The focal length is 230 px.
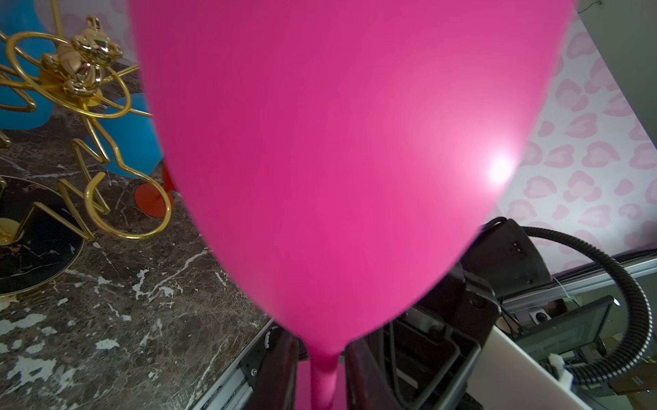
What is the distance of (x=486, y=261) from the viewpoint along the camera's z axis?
0.204 m

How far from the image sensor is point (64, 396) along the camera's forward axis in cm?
28.9

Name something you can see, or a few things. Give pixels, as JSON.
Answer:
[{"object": "pink bowl", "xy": [337, 160]}]

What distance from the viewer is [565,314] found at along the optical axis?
1.646 feet

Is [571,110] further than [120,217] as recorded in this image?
Yes

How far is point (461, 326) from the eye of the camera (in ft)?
0.478

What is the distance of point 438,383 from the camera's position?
0.082 metres

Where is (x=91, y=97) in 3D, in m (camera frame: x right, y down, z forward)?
(-0.177, -0.078, 0.178)

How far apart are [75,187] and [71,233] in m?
0.087

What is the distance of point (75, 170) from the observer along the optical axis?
39.8cm

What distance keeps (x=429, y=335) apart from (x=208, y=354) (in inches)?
3.16

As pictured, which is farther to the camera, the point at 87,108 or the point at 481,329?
the point at 87,108

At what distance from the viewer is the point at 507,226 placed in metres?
0.206

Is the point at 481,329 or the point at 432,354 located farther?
the point at 481,329

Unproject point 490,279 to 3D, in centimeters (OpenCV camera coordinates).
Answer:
(15.0, 6.2, 20.2)

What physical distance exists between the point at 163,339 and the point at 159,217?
22.1cm

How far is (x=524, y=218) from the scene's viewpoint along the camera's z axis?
63.2 centimetres

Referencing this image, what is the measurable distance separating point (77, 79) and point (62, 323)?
330 mm
